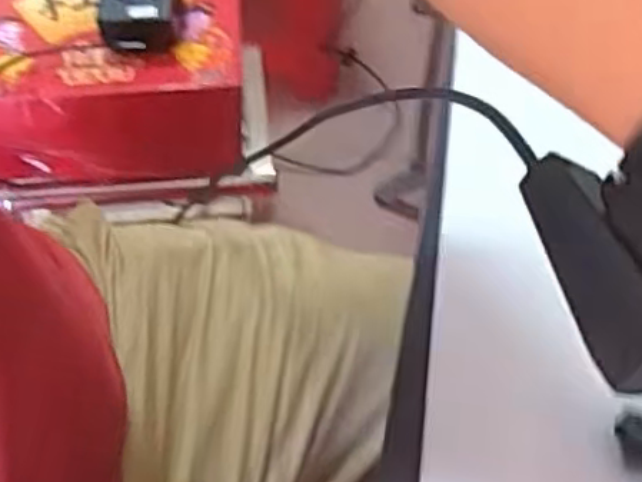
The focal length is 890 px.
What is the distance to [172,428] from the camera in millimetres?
515

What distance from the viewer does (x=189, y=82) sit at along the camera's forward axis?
83.7 cm

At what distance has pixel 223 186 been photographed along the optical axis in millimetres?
961

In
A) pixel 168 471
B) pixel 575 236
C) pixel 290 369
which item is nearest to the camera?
pixel 575 236

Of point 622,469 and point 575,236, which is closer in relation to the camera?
point 575,236

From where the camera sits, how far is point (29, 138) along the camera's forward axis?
2.849 feet

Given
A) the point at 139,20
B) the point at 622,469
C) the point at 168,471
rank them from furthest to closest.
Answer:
1. the point at 139,20
2. the point at 168,471
3. the point at 622,469

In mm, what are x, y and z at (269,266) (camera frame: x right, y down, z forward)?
(-35, 17, 594)

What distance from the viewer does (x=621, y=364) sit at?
255 millimetres

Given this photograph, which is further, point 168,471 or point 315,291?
point 315,291

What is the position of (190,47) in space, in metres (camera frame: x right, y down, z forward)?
(-0.127, -0.188, 0.852)

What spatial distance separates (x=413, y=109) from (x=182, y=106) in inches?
23.54

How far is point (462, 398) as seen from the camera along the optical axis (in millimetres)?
395

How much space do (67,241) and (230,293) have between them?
109mm

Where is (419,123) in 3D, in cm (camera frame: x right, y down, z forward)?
(15.1, -18.1, 136.8)

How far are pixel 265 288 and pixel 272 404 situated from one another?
0.245 ft

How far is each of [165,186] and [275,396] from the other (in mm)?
459

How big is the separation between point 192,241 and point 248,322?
0.071 meters

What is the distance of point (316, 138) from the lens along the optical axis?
1320mm

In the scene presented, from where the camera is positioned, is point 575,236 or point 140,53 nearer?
point 575,236

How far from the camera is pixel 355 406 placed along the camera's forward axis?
1.873ft

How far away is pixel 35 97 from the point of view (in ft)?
2.707

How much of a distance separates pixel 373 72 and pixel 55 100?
0.590 m
